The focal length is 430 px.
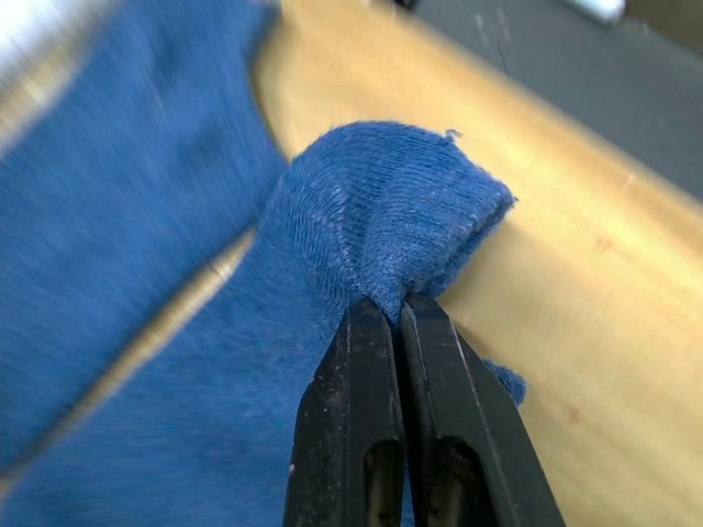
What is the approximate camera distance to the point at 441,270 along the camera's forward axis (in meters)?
0.104

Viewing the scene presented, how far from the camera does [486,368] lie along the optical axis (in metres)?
0.070

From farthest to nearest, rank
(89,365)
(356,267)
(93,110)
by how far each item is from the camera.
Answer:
(93,110), (89,365), (356,267)

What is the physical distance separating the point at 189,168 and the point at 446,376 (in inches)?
4.17

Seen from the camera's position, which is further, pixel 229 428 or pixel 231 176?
pixel 231 176

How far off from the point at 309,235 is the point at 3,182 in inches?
4.41

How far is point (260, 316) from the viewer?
0.112 metres

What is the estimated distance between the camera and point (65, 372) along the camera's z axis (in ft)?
0.404

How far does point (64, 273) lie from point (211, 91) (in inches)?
2.90

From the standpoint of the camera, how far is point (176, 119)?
0.139 m

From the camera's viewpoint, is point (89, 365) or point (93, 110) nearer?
point (89, 365)

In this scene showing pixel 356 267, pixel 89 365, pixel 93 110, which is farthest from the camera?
pixel 93 110

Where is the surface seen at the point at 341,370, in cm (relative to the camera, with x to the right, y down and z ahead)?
(-0.2, 1.7, 6.9)

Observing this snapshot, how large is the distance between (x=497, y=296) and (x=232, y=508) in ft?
0.284

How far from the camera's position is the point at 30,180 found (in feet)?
0.458

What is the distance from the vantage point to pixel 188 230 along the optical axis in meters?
0.129

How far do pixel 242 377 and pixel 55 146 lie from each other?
105 millimetres

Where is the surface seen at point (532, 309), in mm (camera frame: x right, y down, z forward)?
(49, 12, 116)

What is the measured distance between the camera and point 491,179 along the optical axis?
0.350ft

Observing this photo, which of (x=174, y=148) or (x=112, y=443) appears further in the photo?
(x=174, y=148)

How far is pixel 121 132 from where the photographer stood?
0.462 feet

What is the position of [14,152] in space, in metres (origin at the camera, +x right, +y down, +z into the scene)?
(-0.114, -0.039, 0.142)

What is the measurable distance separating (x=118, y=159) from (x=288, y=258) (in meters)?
0.074
